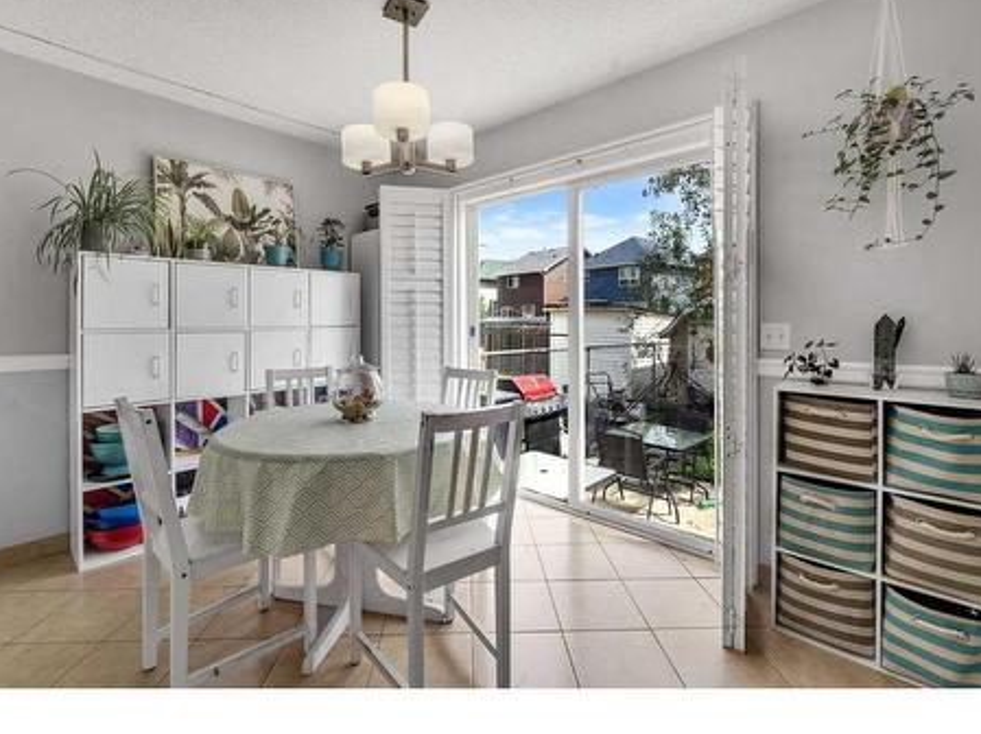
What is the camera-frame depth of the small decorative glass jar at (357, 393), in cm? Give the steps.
Edges: (359, 355), (358, 423)
Physical span across the view ≈ 27.7 cm
Apparent span = √((359 − 358)² + (423 − 355)²) = 68 px
Focal length ≈ 520 px
Distance from the camera = focal length × physical span ÷ apparent span = 520 × 27.7 ÷ 68 = 211.8 cm
